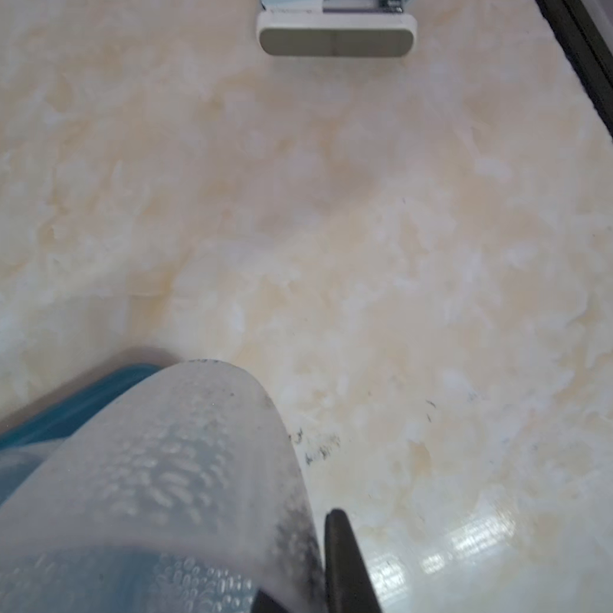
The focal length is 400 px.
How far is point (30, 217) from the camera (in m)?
0.292
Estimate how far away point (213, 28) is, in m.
0.292
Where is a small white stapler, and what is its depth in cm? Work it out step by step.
Pixel: (336, 15)
Edge pixels: (258, 13), (409, 13)
Size in pixels = 409 − 258 = 151 px
Real size ≈ 9.9 cm
Depth = focal length × real size / size in pixels = 400 × 9.9 / 151 = 26.2 cm
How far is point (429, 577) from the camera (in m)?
0.256
